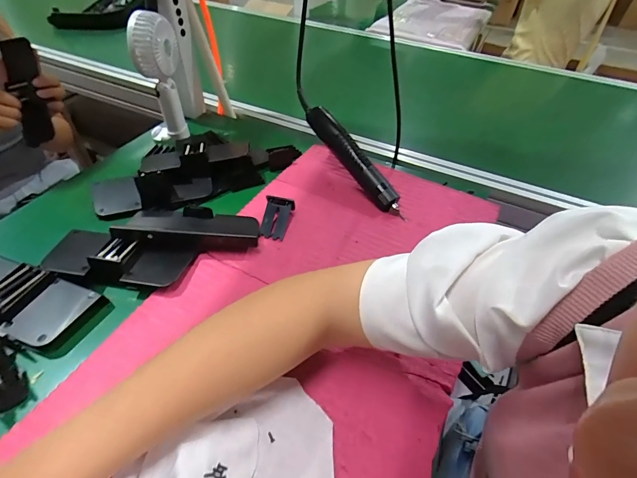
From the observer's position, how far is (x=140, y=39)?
48.3cm

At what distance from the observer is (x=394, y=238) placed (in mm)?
463

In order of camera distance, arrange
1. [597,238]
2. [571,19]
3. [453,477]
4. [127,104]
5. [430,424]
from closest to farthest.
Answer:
[597,238]
[430,424]
[453,477]
[127,104]
[571,19]

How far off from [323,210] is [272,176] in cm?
13.1

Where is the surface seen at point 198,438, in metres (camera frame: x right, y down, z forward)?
(-0.096, 0.159, 0.279)

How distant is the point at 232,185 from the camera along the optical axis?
54.2 cm

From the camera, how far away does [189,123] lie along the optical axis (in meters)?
0.66

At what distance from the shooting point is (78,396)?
0.31 meters

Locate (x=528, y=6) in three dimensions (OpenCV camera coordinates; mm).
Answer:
(635, -703, 1054)

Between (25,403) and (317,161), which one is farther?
(317,161)

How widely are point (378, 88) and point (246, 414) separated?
116.1cm

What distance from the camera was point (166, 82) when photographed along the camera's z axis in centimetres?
55.3

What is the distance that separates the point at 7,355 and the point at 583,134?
1577mm

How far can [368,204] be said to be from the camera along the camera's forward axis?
0.51 m

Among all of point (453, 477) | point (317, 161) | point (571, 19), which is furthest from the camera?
point (571, 19)

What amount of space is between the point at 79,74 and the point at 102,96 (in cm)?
6.3

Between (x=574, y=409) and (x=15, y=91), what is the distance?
80.5 cm

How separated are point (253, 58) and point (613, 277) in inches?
58.50

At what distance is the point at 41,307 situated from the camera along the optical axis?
1.342 ft

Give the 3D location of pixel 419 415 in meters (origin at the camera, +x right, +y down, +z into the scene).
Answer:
(0.090, 0.159, 0.313)

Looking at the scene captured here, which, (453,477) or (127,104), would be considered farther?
(127,104)

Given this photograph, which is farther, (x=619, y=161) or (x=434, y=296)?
(x=619, y=161)

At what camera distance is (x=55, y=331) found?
409mm
